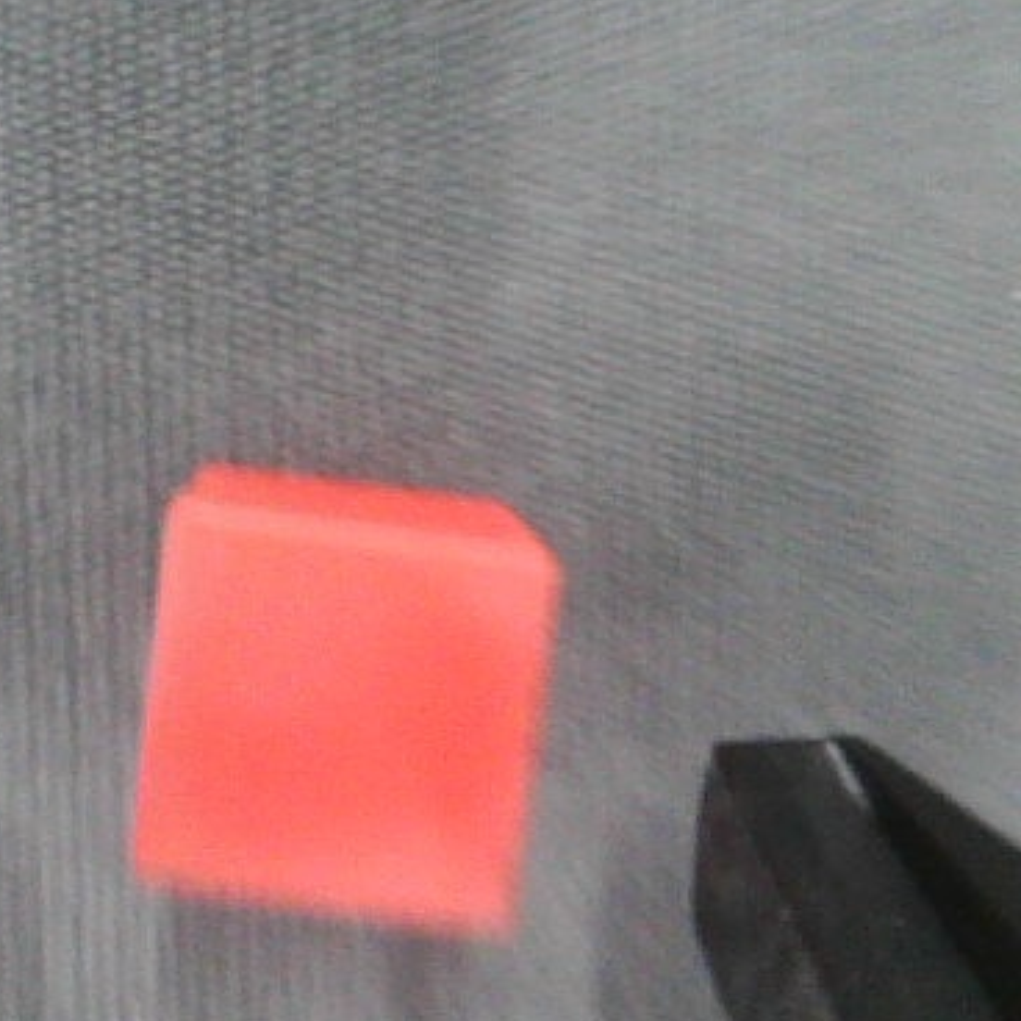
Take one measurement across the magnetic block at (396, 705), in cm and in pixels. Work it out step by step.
Real span ≈ 3.5 cm
Opposite edges: (147, 674), (541, 724)
Span in the image = sqrt((541 - 147)^2 + (724 - 674)^2) = 397 px
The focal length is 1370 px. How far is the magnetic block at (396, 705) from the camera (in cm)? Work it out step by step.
Distance from the camera = focal length * real span / span in the image = 1370 * 3.5 / 397 = 12.1 cm
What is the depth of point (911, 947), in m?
0.085
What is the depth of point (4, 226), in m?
0.152
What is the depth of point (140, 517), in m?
0.155
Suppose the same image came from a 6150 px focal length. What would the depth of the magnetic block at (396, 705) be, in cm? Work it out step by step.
Distance from the camera = focal length * real span / span in the image = 6150 * 3.5 / 397 = 54.2 cm
